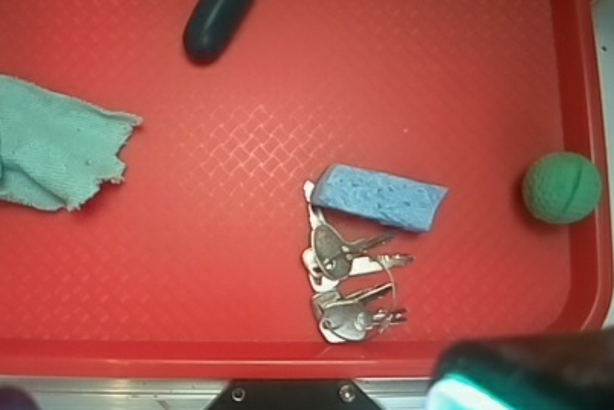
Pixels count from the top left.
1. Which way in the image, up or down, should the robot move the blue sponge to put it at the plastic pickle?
up
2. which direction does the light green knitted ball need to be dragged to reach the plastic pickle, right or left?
left
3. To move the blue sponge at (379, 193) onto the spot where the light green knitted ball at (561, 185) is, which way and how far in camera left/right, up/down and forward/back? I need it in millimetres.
right: 96; up: 4; back: 10
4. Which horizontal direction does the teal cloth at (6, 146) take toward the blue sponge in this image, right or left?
right
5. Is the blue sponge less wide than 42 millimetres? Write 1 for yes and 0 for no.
1
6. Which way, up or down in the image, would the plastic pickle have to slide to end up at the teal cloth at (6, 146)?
down
